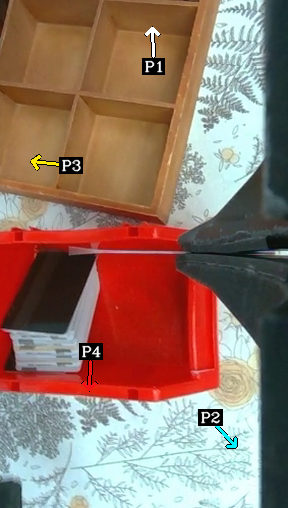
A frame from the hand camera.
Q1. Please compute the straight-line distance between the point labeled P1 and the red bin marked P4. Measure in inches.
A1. 12.2 in.

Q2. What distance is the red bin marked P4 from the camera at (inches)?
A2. 12.1 in.

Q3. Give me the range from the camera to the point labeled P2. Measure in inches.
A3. 14.1 in.

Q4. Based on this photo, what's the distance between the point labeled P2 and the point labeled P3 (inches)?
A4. 12.1 in.

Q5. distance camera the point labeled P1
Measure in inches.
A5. 15.3 in.

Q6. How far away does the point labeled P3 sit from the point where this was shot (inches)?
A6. 16.2 in.

